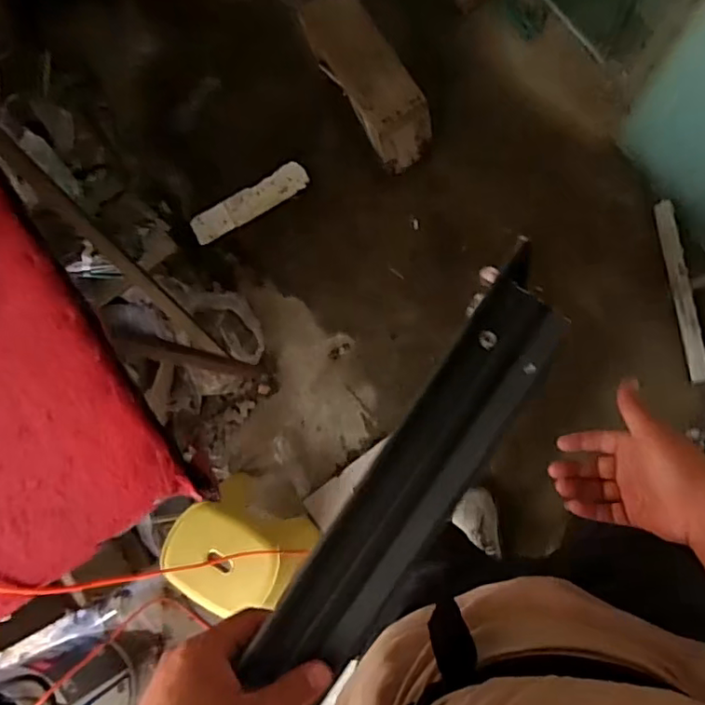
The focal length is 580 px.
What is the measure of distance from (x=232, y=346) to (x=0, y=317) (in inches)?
29.92

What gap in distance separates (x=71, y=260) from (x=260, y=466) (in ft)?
2.06

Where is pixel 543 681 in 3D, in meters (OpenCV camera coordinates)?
(0.121, 0.208, 0.344)

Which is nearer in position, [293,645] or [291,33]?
[293,645]

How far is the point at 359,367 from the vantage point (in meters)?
1.52

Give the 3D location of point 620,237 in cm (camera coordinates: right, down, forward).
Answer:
(70.8, -29.9, 150.3)

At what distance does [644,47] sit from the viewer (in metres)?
1.35

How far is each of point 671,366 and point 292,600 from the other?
51.58 inches

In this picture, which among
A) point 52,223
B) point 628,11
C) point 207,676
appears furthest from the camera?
point 628,11

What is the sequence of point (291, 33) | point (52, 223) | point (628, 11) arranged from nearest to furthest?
point (52, 223), point (628, 11), point (291, 33)

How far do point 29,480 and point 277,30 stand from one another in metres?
1.30

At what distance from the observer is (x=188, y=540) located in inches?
51.15

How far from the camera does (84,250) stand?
50.92 inches

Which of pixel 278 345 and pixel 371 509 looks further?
pixel 278 345

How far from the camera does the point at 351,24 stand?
52.67 inches

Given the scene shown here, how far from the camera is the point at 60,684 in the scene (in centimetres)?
125.3

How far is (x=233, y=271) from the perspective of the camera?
160.0 centimetres

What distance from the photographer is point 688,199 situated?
1.40 metres

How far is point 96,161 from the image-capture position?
1485mm

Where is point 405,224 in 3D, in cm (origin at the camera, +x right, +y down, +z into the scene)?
(14.7, -33.5, 157.4)

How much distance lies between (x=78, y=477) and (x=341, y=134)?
116.3 centimetres

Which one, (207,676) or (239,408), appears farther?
(239,408)

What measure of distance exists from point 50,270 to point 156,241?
1.933ft
